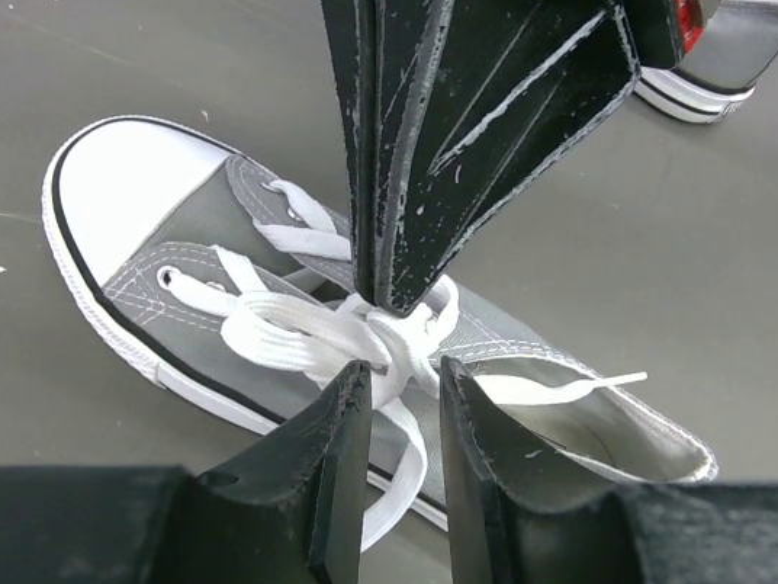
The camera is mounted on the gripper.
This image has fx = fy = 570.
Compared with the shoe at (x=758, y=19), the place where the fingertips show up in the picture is lower.
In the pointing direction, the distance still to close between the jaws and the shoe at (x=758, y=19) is 8.1 inches.
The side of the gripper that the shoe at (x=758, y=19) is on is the right.
